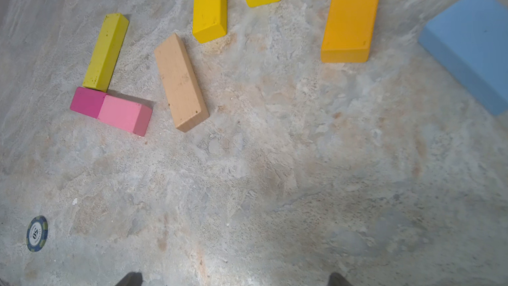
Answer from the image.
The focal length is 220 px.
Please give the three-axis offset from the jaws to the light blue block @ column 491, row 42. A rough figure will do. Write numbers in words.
Right by thirteen centimetres / up by nine centimetres / forward by seven centimetres
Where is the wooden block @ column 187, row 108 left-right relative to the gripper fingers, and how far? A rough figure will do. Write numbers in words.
Left by four centimetres
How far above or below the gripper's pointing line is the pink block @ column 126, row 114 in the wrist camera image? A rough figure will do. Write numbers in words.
Up by two centimetres
